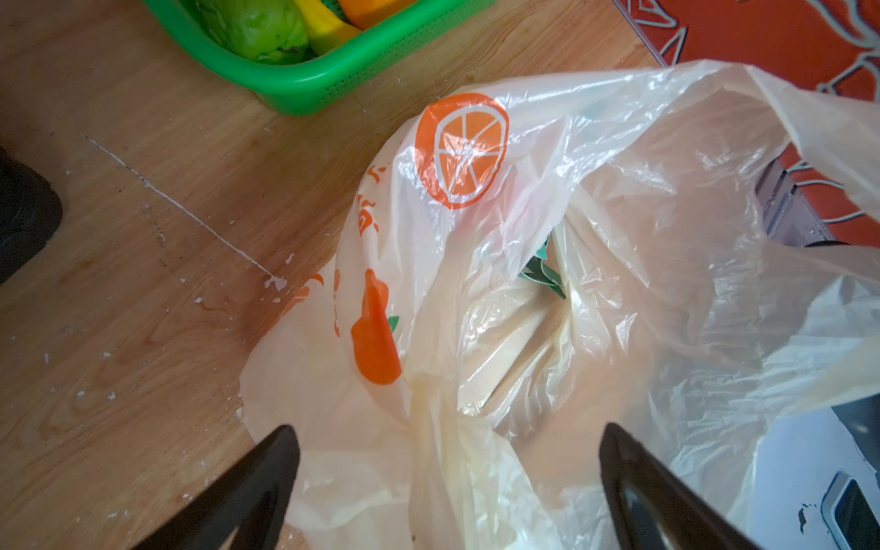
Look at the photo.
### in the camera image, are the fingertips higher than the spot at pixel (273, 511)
yes

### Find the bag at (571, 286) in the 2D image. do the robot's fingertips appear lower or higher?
lower

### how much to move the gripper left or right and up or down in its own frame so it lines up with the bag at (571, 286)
112 millimetres to the right; 49 millimetres down

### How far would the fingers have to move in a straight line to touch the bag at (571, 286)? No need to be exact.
211 millimetres

